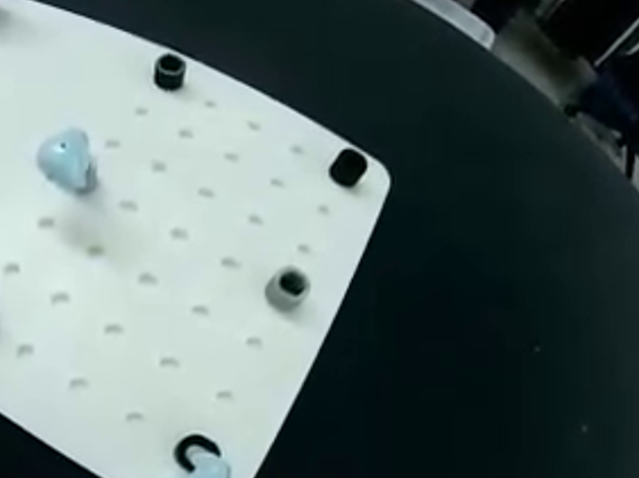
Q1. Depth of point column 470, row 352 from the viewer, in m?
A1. Seen from the camera, point column 470, row 352 lies at a depth of 0.194m.

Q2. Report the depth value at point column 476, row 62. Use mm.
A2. The depth of point column 476, row 62 is 309mm.

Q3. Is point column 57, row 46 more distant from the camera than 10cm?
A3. yes

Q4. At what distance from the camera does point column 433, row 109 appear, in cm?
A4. Measured from the camera, point column 433, row 109 is 25.7cm away.

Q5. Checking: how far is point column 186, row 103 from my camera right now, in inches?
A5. Along the camera's viewing axis, point column 186, row 103 is 7.2in out.

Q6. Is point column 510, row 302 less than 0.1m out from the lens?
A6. no

